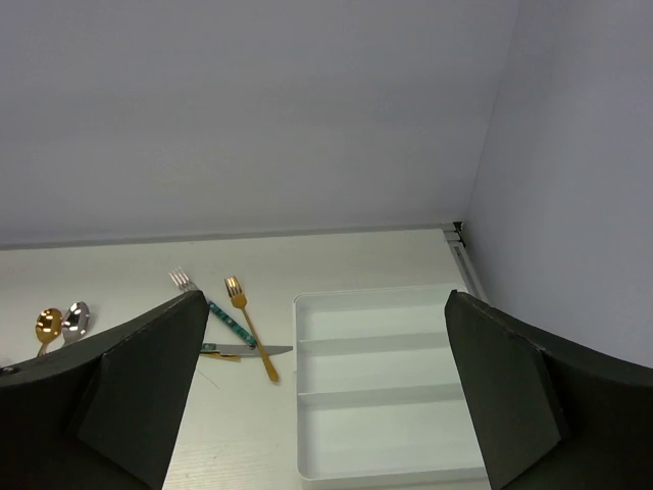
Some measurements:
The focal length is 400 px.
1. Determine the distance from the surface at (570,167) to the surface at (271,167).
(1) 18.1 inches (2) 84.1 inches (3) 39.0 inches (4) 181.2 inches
(1)
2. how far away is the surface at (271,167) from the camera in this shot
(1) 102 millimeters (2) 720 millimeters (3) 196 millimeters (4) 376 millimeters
(2)
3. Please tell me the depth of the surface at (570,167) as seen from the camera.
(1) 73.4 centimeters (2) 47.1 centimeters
(2)
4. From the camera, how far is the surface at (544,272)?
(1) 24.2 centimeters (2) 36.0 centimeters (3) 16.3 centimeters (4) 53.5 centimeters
(4)
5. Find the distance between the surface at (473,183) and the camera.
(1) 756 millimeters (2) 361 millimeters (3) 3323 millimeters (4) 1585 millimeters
(1)
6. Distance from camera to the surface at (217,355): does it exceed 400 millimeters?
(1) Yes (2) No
(1)
